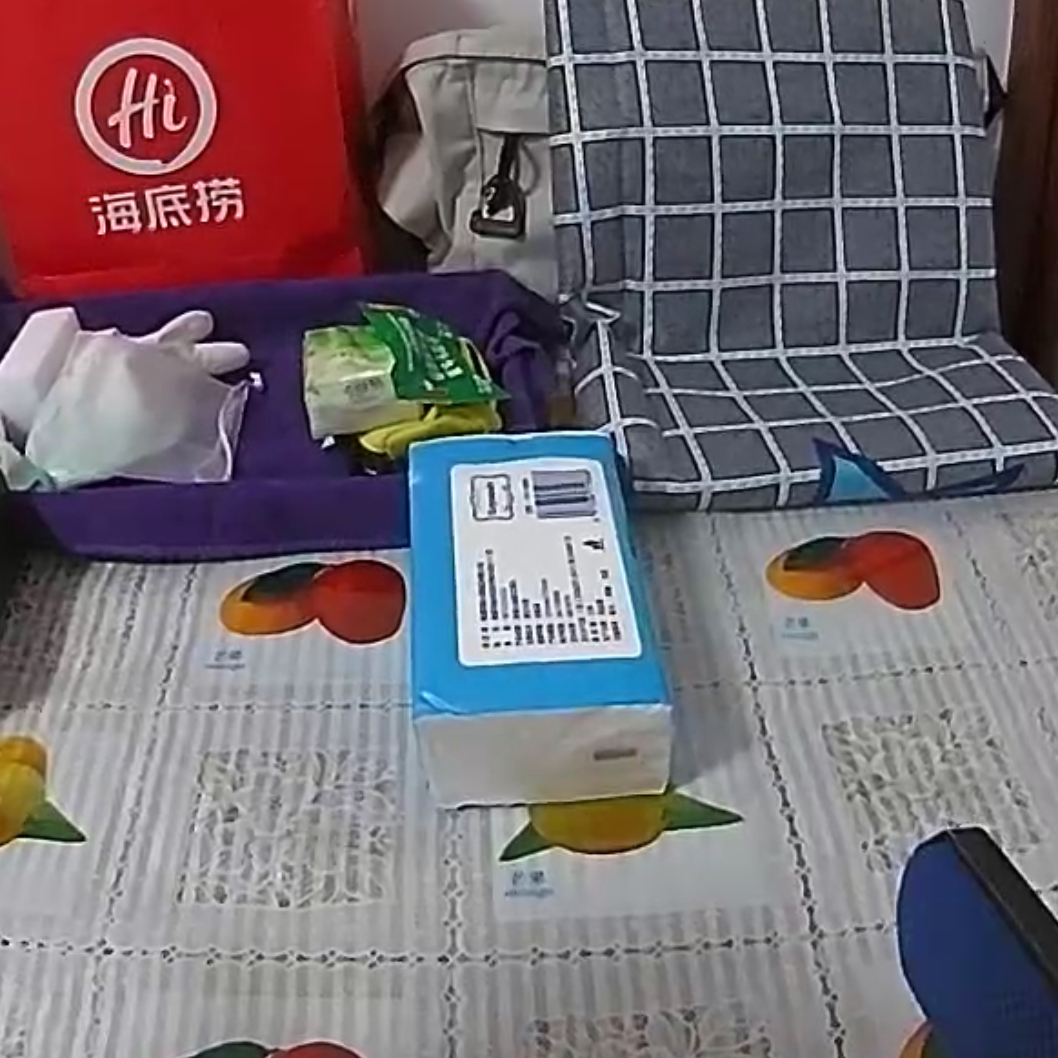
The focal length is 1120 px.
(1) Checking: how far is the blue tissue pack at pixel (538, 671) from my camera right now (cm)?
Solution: around 38.1 centimetres
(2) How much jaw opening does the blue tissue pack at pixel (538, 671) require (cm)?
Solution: around 8.6 centimetres
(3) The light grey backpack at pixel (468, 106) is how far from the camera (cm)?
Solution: around 62.7 centimetres
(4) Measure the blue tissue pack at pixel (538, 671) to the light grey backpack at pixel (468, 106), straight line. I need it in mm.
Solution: around 382 millimetres
